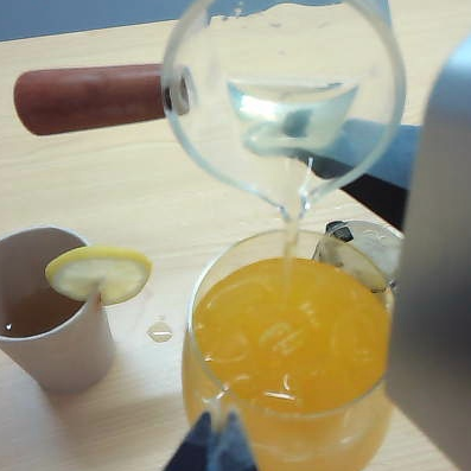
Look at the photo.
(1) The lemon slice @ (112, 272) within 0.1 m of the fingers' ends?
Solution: no
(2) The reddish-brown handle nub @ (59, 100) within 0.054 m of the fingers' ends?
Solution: no
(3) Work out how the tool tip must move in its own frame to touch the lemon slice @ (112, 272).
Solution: left: 0.076 m; down: 0.085 m; forward: 0.173 m
